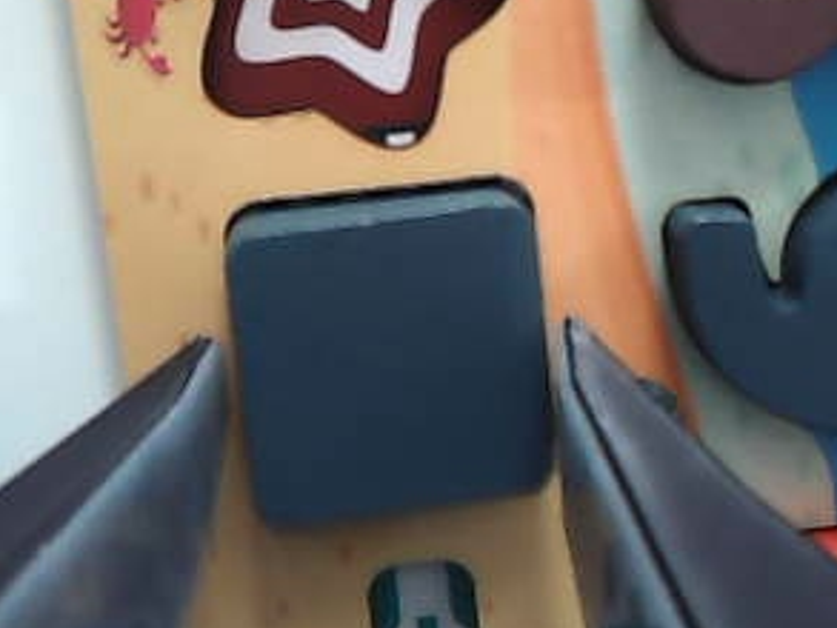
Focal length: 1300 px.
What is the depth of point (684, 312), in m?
0.141
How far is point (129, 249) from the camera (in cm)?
14.0
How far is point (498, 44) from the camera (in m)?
0.138
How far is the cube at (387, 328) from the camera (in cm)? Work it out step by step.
Real span ≈ 3.2 cm
Edges: (373, 193), (407, 511)
Span in pixels = √((407 - 373)² + (511 - 193)²) = 320 px
Distance = focal length × real span / span in pixels = 1300 × 3.2 / 320 = 13.0 cm
